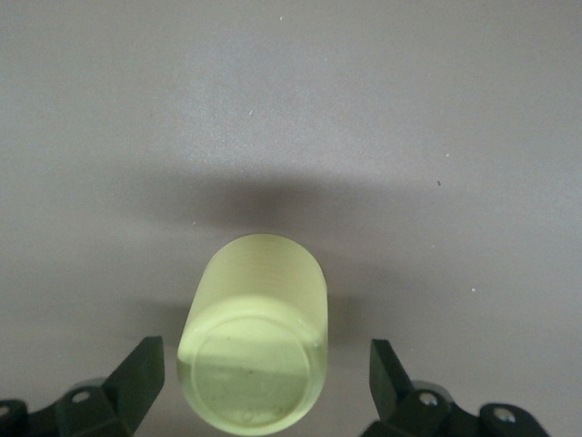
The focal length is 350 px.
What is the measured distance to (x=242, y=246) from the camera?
18.0cm

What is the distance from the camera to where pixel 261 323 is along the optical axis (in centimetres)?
12.5

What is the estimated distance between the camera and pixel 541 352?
221 millimetres

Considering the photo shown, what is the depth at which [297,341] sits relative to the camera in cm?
12.6

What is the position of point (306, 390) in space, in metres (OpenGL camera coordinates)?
(0.005, -0.063, -0.129)

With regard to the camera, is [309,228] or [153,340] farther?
[309,228]

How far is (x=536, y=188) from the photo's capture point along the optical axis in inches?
8.16

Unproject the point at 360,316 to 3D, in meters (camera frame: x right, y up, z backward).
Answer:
(0.041, -0.059, -0.214)

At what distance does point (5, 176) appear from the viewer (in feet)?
0.643

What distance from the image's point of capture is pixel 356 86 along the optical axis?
196 mm

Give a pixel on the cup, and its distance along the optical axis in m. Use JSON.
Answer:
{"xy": [255, 332], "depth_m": 0.125}

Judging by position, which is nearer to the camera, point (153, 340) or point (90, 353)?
point (153, 340)

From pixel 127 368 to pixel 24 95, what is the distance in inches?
6.45

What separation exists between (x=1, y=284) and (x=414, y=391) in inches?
9.04

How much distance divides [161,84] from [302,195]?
0.325 feet

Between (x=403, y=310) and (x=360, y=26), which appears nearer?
(x=360, y=26)

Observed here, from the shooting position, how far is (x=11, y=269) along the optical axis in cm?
20.3

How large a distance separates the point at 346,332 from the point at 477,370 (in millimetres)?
89
